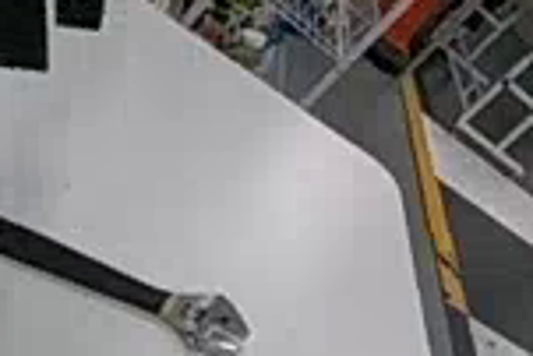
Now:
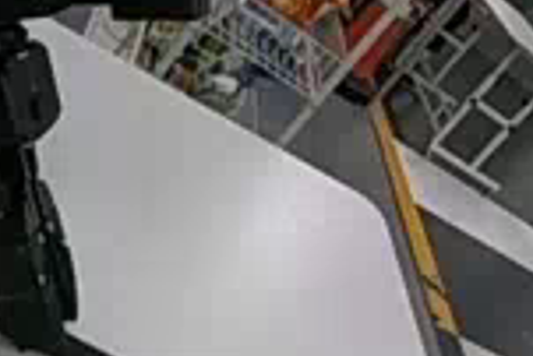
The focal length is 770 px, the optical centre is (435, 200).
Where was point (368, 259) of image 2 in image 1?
[378, 227]
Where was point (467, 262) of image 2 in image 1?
[483, 242]
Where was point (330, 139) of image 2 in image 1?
[357, 108]
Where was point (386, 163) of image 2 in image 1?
[411, 136]
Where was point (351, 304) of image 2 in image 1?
[355, 271]
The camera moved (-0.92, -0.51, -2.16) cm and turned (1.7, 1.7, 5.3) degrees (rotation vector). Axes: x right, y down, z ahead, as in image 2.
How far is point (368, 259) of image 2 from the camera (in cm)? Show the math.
Same point in image 1: (378, 227)
Lens distortion: small
Corrected for the turn = (378, 227) rotated by (-1.7, -1.7, -5.3) degrees = (359, 256)
Disparity in x = 359 - 368 = -9 px, too small to triangulate
Estimated depth: about 85.2 cm
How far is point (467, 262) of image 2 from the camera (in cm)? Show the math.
Same point in image 1: (483, 242)
Lens distortion: small
Corrected for the turn = (483, 242) rotated by (-1.7, -1.7, -5.3) degrees = (465, 261)
Disparity in x = 465 - 467 = -2 px, too small to triangulate
Estimated depth: about 313.2 cm
